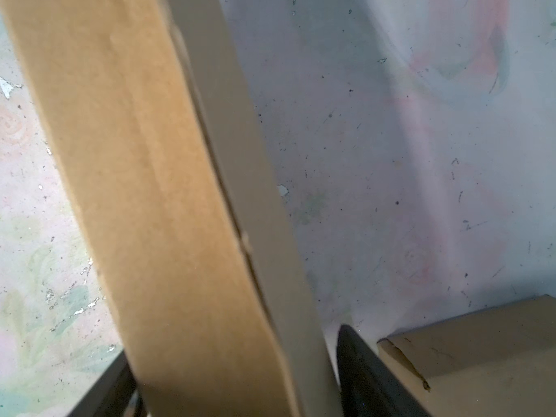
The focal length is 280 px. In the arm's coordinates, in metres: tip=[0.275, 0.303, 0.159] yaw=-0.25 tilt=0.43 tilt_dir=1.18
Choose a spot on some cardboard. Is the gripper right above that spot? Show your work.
Cardboard: at (530, 358)
Going straight down, the gripper lands at: (226, 237)
Offset right in the picture: about 0.230 m
Offset up in the picture: about -0.081 m
Picture right, in the arm's axes = (cos(yaw), sin(yaw)) = (cos(-0.25), sin(-0.25)) = (0.969, -0.247)
Picture up, in the arm's axes = (-sin(yaw), cos(yaw)) = (0.247, 0.969)
Move = offset right * picture right + offset up * picture up = 0.230 * (0.969, -0.247) + (-0.081) * (0.247, 0.969) = (0.203, -0.135) m
Target = tip + move = (0.275, 0.303) + (0.203, -0.135) = (0.478, 0.168) m
Length of the move = sqrt(0.203^2 + (-0.135)^2) = 0.244 m
Lined up (within 0.02 m)? 0.244 >= 0.02, so no
